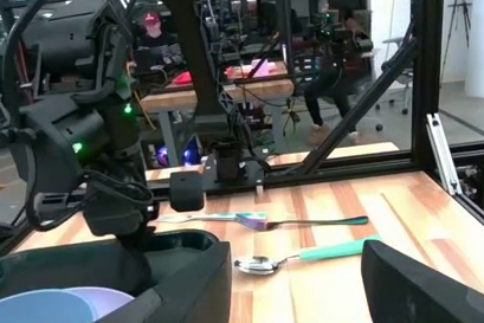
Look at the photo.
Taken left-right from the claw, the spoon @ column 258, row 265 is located 2 centimetres left.
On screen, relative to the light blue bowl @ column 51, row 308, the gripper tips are higher.
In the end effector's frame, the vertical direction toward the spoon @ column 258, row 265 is down.
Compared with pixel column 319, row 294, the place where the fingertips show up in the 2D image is higher.
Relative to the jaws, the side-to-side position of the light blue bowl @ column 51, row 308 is 21 centimetres left.
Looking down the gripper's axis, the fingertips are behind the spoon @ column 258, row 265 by 32 centimetres.
